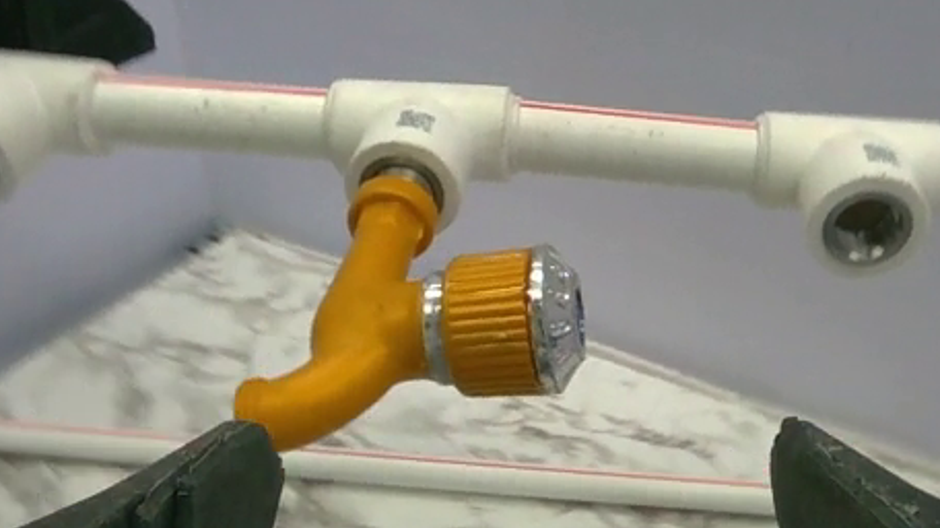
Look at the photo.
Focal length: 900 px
[INFO] the faucet at <388, 331> camera distance (inches): 8.8
[INFO] lateral move to align with the faucet at <388, 331> (inches; count left as positive): 1.4
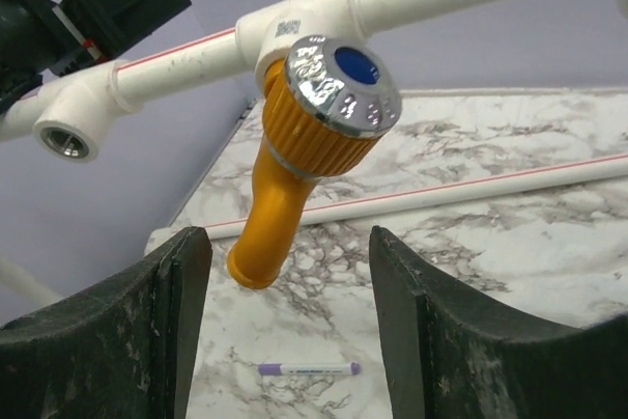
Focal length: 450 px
[INFO] the purple marker camera distance (inches): 20.0
[INFO] lateral move to align with the purple marker (inches; use signs: + is left): -0.4
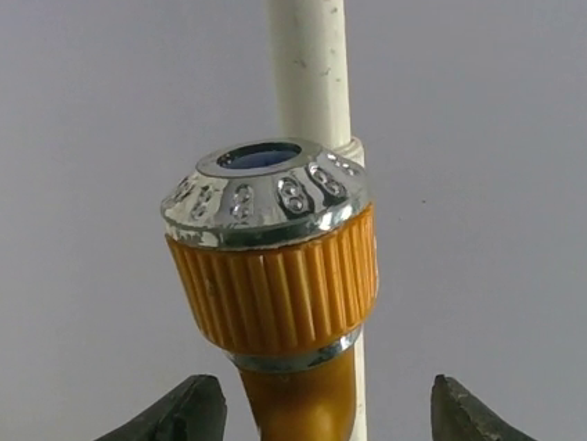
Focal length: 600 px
[INFO] the orange faucet at <276, 283> camera distance (inches): 4.0
